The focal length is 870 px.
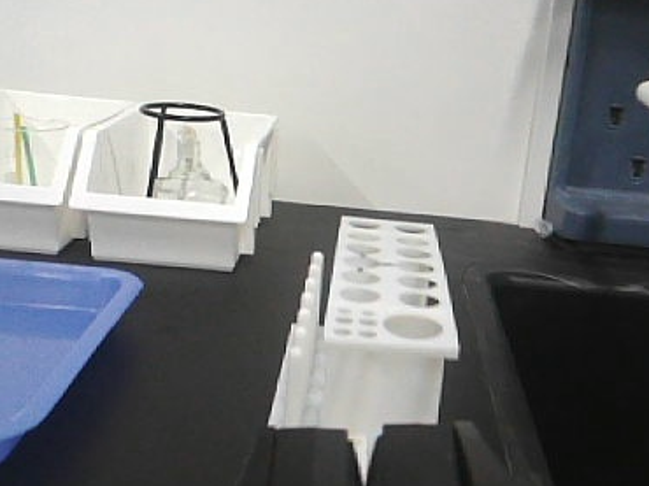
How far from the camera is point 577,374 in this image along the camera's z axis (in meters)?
0.839

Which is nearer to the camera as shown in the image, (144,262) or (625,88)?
(144,262)

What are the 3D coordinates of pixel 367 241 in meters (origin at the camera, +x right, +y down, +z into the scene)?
(0.029, -0.001, 0.585)

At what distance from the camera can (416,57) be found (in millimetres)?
988

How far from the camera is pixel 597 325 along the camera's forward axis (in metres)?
0.826

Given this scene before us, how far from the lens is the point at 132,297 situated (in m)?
0.630

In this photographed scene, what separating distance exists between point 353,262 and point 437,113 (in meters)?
0.504

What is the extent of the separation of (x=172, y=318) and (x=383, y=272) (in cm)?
22.1

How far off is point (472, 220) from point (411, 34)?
0.743ft

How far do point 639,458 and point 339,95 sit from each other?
0.510 m

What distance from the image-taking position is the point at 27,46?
3.351 ft

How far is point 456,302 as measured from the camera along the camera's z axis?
755 mm

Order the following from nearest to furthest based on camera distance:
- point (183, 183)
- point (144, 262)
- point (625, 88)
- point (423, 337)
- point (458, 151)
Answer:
point (423, 337)
point (144, 262)
point (183, 183)
point (625, 88)
point (458, 151)

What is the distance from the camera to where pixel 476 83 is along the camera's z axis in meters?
0.990

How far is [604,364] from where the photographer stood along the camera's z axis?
834 mm

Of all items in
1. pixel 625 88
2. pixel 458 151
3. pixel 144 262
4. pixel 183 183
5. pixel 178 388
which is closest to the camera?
pixel 178 388

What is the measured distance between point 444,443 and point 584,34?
905 mm

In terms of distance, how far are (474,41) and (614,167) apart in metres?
0.213

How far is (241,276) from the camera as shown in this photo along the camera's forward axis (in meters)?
0.783

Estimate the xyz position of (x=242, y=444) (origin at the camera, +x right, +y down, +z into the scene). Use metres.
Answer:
(-0.048, 0.118, 0.506)

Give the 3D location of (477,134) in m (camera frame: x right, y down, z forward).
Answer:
(0.178, -0.126, 1.005)

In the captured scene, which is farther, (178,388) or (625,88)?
(625,88)

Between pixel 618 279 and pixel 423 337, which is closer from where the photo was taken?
pixel 423 337
